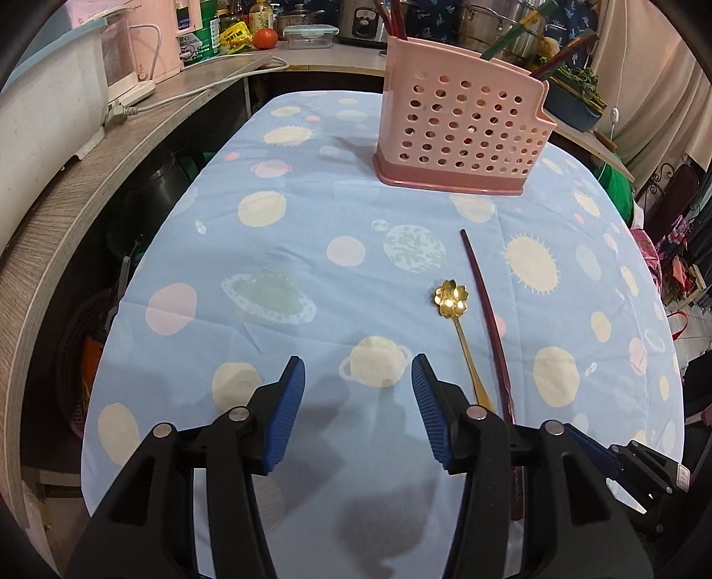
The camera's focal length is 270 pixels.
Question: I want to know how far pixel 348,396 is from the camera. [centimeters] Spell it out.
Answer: Fifteen centimetres

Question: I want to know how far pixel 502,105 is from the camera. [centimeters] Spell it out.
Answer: Eighteen centimetres

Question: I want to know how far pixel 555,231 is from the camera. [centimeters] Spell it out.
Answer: Twenty-five centimetres

